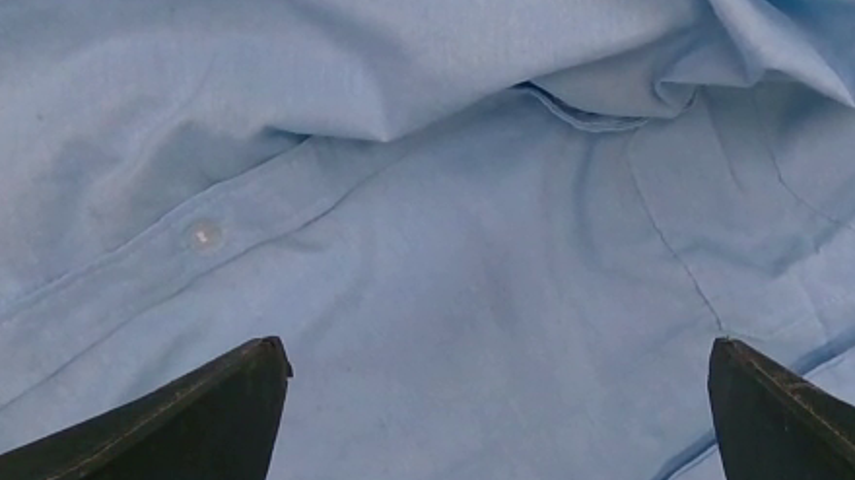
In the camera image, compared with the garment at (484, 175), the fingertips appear lower.
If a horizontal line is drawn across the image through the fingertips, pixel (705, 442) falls below it.
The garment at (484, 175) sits 16.8 centimetres from the gripper's fingertips.
